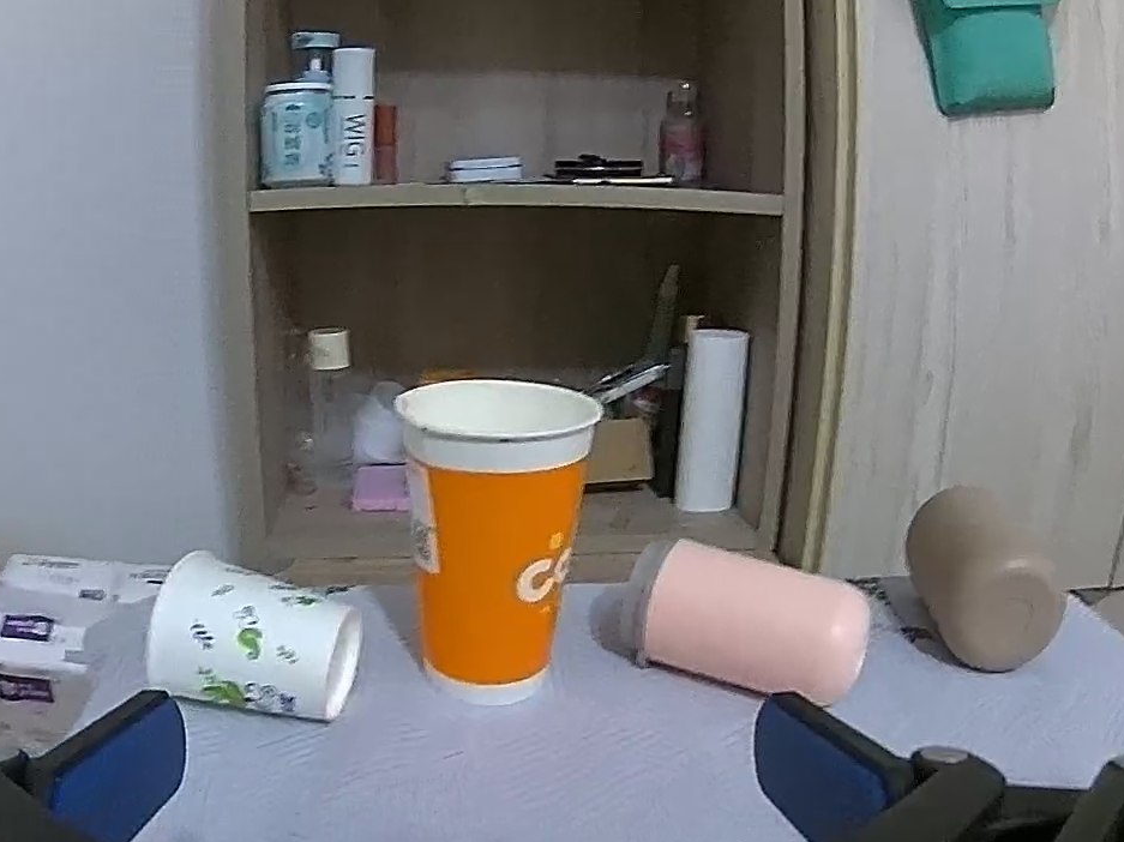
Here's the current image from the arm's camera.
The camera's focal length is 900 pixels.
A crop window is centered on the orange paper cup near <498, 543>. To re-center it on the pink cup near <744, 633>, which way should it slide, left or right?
Right.

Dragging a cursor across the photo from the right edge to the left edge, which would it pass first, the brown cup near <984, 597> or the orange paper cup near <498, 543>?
The brown cup.

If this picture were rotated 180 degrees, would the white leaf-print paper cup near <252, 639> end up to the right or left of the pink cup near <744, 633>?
Right.

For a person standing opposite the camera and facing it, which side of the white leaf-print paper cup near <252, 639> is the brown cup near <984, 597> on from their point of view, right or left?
Left.

